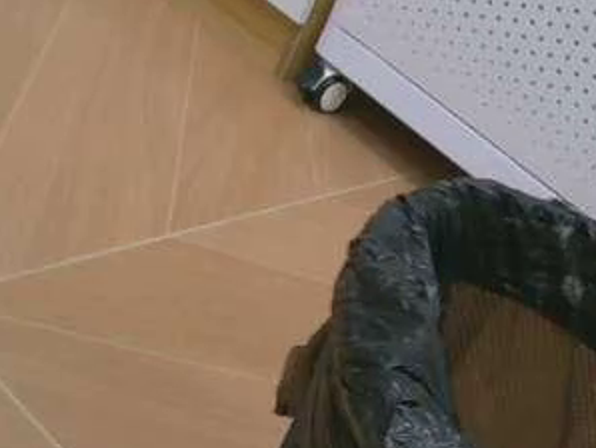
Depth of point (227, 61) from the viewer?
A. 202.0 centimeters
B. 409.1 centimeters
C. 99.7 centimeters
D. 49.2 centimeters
C
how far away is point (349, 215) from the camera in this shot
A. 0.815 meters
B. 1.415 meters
A
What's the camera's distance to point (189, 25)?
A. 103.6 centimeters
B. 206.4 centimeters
A
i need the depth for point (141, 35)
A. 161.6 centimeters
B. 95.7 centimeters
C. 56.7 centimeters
B
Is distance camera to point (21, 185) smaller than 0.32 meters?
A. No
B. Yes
A
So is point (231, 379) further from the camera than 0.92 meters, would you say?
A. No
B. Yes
A
